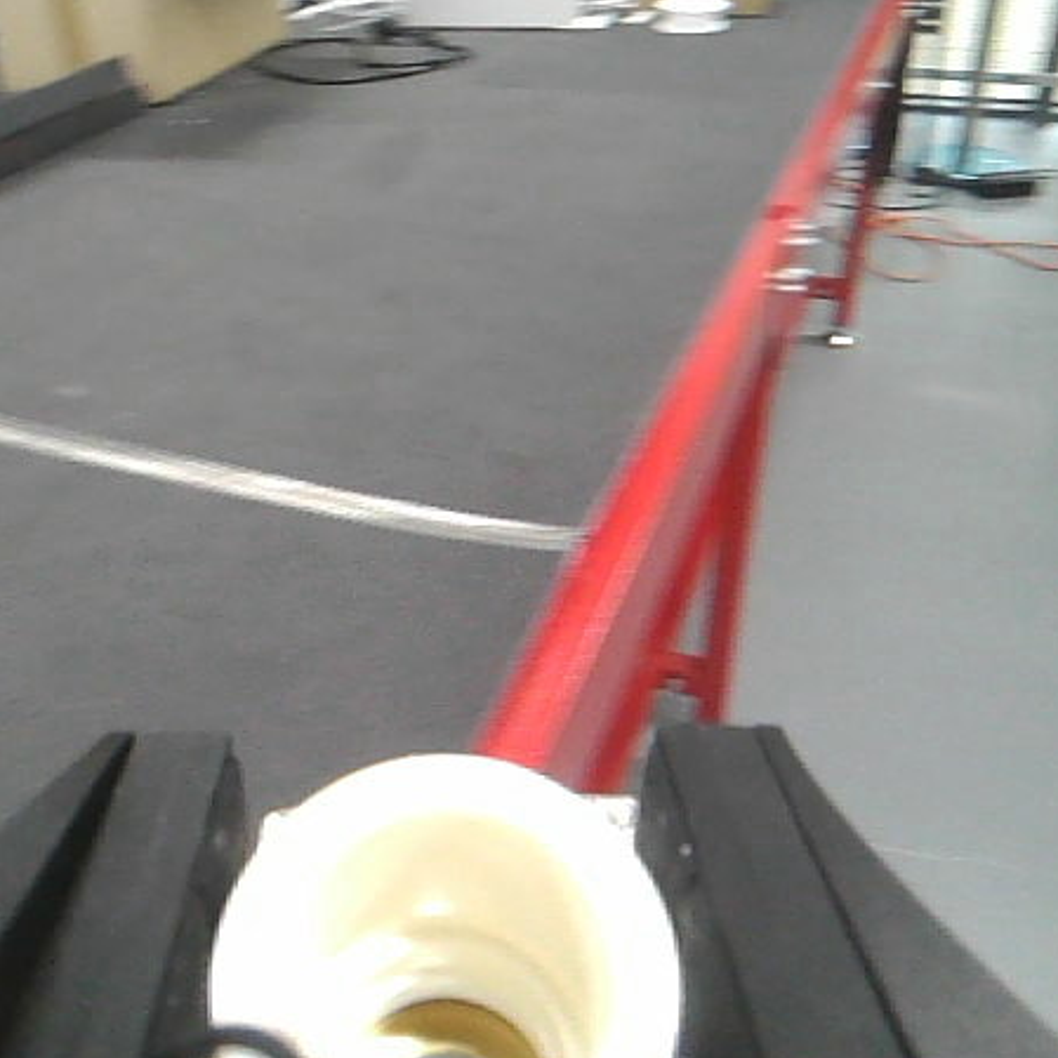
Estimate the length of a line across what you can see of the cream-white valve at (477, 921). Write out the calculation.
True span ~ 3.9 cm
Edges: (222, 921), (670, 921)
Apparent span = 670 - 222 = 448 px
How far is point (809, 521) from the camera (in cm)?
201.6
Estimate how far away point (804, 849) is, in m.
0.098
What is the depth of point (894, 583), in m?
1.866
